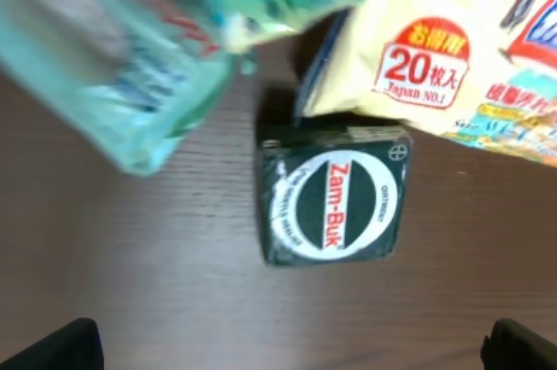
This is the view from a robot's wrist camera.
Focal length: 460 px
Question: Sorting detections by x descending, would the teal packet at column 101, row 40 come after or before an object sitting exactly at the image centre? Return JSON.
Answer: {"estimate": "after"}

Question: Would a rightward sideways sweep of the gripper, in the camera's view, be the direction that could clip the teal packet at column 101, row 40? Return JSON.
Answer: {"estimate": "no"}

